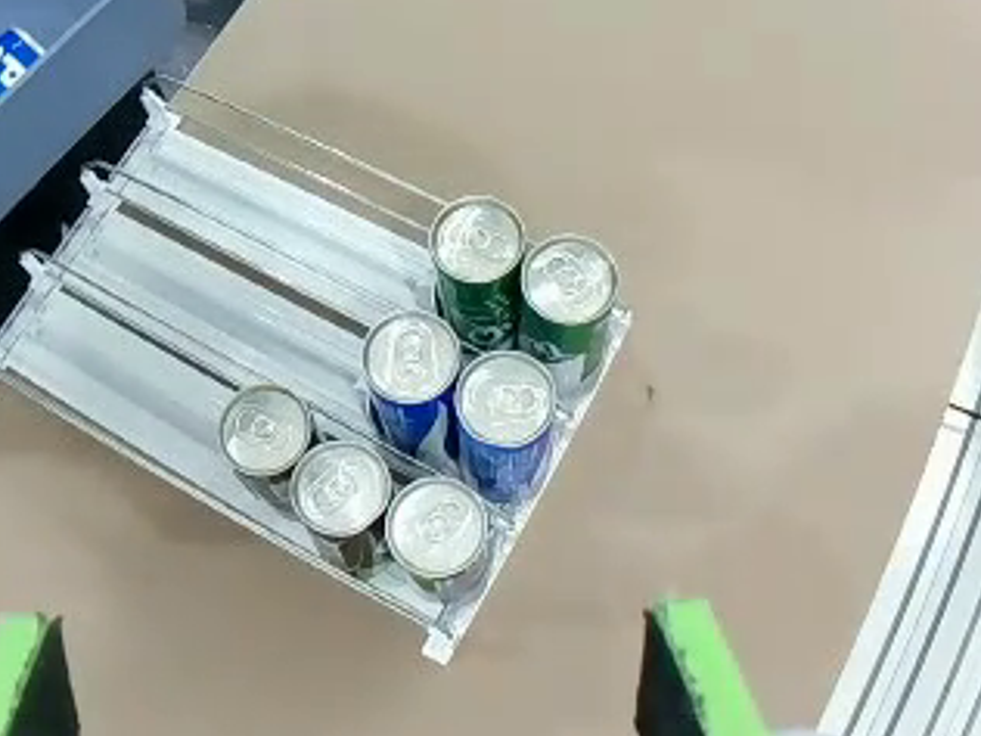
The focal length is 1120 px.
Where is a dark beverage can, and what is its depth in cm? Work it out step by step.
Position in the image: (411, 355)
Edges: (366, 379), (452, 391)
Span in pixels = sqrt((452 - 366)^2 + (391 - 379)^2) = 87 px
Real span: about 4.5 cm
Distance from the camera = focal length * real span / span in pixels = 1120 * 4.5 / 87 = 57.9 cm
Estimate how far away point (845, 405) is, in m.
0.678
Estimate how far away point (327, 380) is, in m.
0.719
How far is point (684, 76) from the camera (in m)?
0.788
